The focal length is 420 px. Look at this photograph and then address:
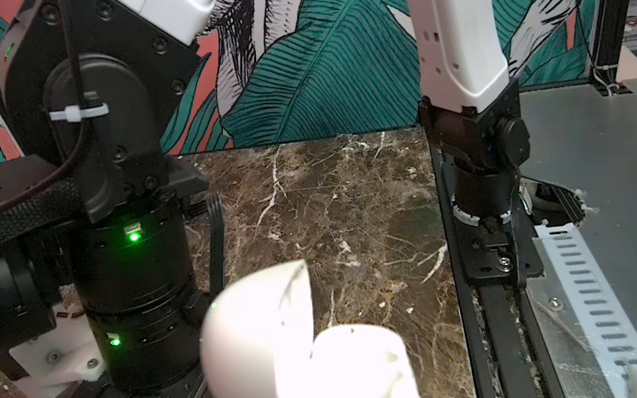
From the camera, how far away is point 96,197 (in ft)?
0.575

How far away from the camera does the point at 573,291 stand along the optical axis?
355 millimetres

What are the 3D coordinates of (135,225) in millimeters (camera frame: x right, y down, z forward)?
(-83, 11, 204)

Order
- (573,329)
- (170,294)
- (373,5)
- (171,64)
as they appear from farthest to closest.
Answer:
1. (373,5)
2. (573,329)
3. (170,294)
4. (171,64)

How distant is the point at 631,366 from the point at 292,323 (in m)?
0.328

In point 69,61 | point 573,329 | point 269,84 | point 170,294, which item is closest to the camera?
point 69,61

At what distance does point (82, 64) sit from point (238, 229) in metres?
0.387

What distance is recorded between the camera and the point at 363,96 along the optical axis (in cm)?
72.3

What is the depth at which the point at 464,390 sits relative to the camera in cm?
31.4

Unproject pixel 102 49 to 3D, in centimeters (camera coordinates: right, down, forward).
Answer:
(-8.0, -5.3, 16.5)

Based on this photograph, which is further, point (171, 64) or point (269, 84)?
point (269, 84)

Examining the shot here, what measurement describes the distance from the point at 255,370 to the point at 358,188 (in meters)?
0.485

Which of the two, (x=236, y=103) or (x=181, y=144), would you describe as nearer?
(x=236, y=103)

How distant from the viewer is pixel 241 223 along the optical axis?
1.792 feet

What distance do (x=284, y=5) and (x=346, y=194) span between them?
314mm

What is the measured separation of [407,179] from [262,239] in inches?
7.83

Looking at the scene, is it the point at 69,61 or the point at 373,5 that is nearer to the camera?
the point at 69,61

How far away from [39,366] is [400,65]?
592 millimetres

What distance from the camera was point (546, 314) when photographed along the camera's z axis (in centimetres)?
34.3

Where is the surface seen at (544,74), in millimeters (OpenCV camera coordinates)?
(379, -196, 670)

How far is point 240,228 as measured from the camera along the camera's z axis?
537mm

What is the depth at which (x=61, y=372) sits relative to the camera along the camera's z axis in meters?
0.282

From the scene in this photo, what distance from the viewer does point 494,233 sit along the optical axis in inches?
16.37
